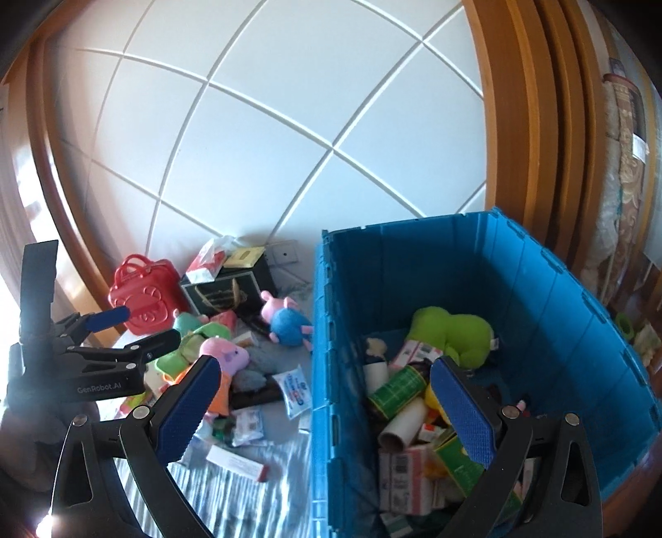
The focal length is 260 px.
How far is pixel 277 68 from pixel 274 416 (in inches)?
34.20

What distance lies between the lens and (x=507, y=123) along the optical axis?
440 mm

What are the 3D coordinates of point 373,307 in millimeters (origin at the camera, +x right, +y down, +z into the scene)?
(117, 62, 624)

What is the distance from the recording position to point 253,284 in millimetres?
733

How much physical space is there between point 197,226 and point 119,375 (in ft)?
2.520

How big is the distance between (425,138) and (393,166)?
0.424ft

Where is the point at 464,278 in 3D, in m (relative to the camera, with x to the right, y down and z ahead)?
(0.352, -0.012, 0.584)

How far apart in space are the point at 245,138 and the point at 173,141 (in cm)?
24.7

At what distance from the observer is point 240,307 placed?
77.5 cm

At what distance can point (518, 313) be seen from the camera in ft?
1.361

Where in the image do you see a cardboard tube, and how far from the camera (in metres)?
(404, 424), 0.326 metres

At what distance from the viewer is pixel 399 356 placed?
1.510ft

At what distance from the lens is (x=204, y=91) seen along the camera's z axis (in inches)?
19.93

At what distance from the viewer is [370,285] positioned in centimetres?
59.0

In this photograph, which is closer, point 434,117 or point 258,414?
point 258,414

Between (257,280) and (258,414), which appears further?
(257,280)

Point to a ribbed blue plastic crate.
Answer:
[550,298]

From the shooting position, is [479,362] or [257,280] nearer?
[479,362]

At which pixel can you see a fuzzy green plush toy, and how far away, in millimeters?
[451,331], 506 millimeters

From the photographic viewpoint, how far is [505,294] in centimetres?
45.9
